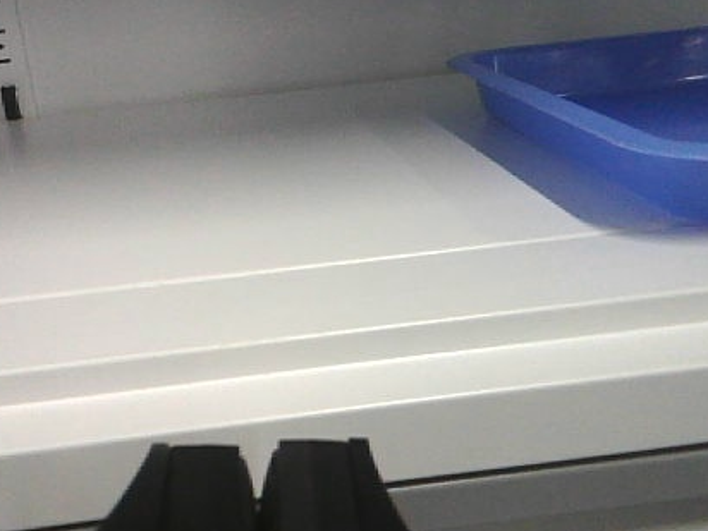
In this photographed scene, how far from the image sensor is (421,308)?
0.859ft

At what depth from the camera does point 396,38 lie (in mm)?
645

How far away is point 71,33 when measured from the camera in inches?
23.31

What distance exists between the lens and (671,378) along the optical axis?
0.239 m

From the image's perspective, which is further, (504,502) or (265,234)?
(265,234)

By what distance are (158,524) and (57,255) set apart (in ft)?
0.828

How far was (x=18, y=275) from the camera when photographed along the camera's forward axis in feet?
1.001

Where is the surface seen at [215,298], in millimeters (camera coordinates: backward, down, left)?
(-277, 11, 45)

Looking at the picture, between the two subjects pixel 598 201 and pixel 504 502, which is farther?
pixel 598 201

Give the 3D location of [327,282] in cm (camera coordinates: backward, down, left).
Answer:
(-28.5, 0.6, 0.9)

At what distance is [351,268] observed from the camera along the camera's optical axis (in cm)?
29.6

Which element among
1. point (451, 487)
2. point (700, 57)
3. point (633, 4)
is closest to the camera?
point (451, 487)

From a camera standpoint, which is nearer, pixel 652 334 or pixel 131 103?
pixel 652 334

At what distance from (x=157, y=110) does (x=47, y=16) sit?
10.1 cm

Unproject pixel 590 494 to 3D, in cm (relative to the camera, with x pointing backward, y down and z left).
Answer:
(-24.8, 6.4, -6.6)

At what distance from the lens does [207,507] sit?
96 mm

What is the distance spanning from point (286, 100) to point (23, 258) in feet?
1.009

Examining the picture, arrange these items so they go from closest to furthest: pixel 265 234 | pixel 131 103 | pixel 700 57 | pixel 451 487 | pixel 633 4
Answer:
pixel 451 487 → pixel 265 234 → pixel 700 57 → pixel 131 103 → pixel 633 4

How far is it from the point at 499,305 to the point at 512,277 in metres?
0.022

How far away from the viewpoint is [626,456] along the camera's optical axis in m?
0.249

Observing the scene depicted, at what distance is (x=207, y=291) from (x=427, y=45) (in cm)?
42.1

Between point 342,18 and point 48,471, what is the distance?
48.6 cm

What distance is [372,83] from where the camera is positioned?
0.634 meters
